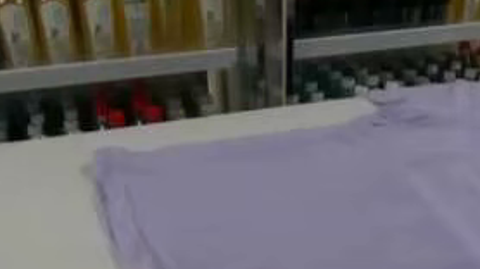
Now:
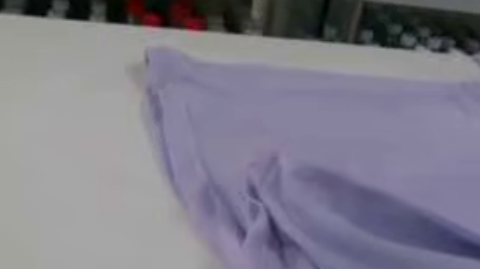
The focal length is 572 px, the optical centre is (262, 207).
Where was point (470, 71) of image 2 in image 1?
[360, 108]
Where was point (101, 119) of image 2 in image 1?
[61, 212]
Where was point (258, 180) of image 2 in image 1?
[174, 232]
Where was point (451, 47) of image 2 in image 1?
[389, 80]
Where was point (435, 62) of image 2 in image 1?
[332, 107]
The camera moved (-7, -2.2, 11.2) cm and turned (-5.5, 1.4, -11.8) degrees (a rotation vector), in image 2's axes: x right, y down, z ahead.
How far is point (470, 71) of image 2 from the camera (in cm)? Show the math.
Same point in image 1: (360, 108)
Lens distortion: small
With the camera's turn undone = (360, 108) rotated by (5.5, -1.4, 11.8) degrees = (372, 73)
Parallax in x = 372 - 470 = -98 px
Pixels from centre = 372 - 262 = 110 px
Depth = (focal length × move right - pixels from centre × move ahead) / parallax = (572 × (-7) - 110 × 11.2) / (-98) = (-4004 - 1232) / (-98) = -5236 / (-98) = 53.4 cm
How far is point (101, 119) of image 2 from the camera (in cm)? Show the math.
Same point in image 1: (61, 212)
Lens distortion: small
With the camera's turn undone = (61, 212) rotated by (5.5, -1.4, 11.8) degrees = (53, 114)
Parallax in x = 53 - 101 = -48 px
Pixels from centre = 53 - 262 = -209 px
Depth = (focal length × move right - pixels from centre × move ahead) / parallax = (572 × (-7) - (-209) × 11.2) / (-48) = (-4004 - (-2340.8)) / (-48) = -1663.2 / (-48) = 34.6 cm
